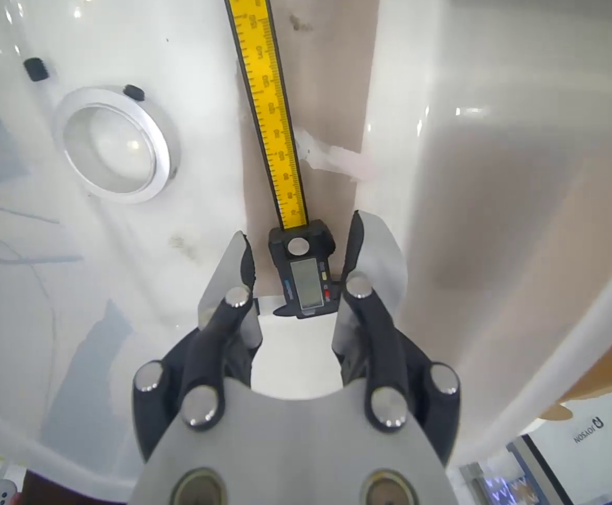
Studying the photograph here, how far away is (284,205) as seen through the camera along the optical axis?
12.3cm

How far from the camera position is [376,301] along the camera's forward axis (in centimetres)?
8.5

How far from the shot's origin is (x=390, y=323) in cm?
7.9

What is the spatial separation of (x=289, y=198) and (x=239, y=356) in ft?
0.24

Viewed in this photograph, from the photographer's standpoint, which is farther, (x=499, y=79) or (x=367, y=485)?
(x=499, y=79)

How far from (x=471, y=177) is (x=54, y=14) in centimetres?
20.2

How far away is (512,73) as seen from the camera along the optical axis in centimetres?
10.6

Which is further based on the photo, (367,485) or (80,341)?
(80,341)

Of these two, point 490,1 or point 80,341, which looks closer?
point 490,1

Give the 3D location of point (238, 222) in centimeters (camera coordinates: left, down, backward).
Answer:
(3.7, -1.7, -13.7)

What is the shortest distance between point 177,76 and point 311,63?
5.5cm

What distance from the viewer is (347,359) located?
0.09 m

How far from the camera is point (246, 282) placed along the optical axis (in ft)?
0.33

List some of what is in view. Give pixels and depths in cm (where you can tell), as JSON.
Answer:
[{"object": "digital caliper", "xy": [287, 131], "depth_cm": 10.4}, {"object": "silver metal ring", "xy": [120, 145]}, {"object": "small black screw", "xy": [37, 69]}]

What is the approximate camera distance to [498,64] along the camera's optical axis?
0.10 m

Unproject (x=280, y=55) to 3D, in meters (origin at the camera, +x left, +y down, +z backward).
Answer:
(0.010, -0.079, -0.093)

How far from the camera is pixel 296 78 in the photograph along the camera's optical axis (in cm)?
9.9

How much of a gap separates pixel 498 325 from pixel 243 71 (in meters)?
0.14
